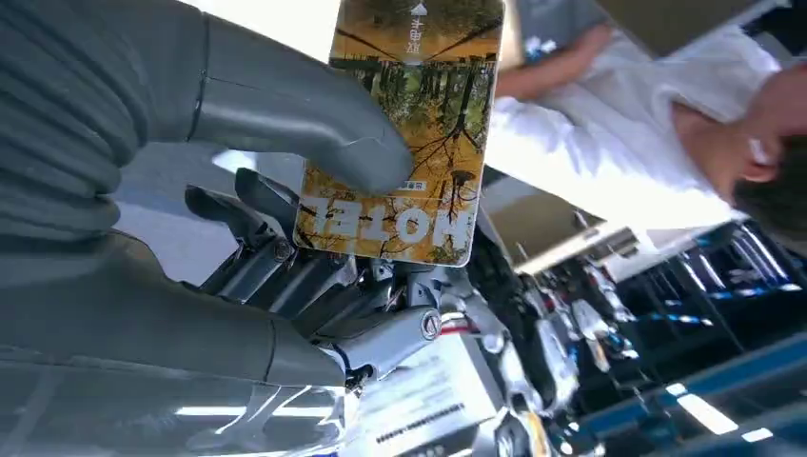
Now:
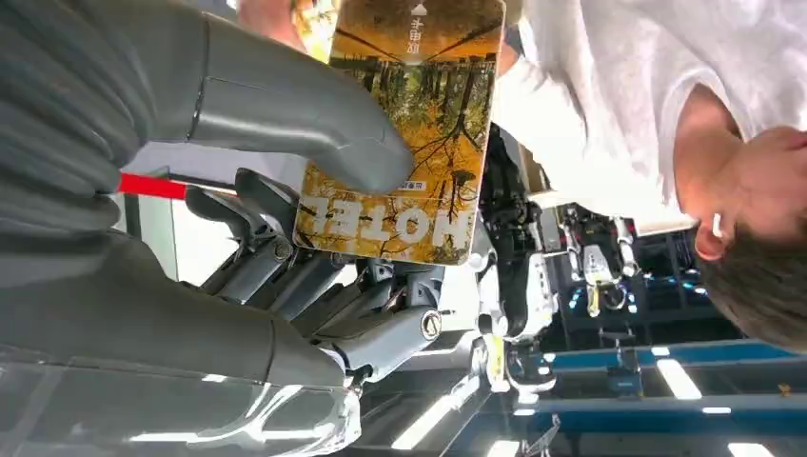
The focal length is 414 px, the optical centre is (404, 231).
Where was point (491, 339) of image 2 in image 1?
[527, 418]
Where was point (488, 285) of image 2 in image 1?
[509, 364]
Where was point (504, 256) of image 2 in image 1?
[516, 331]
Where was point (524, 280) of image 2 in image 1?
[540, 346]
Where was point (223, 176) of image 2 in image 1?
hidden
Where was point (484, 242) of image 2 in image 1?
[493, 321]
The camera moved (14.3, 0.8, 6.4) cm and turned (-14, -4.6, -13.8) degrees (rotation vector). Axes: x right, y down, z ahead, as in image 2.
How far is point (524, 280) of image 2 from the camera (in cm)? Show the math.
Match in image 1: (540, 346)
Lens distortion: small
Corrected for the turn = (540, 346) rotated by (14, 4.6, 13.8) degrees = (551, 277)
Disparity in x = 551 - 524 = 27 px
Pixels from centre = 551 - 404 = 147 px
Depth = (focal length * move right - pixels from centre * move ahead) / disparity = (414 * 14.3 - 147 * 6.4) / 27 = (5920.2 - 940.8) / 27 = 4979.4 / 27 = 184.4 cm
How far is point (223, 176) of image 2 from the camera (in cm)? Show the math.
Match in image 1: hidden, so can't triangulate
Depth ≈ 341.8 cm
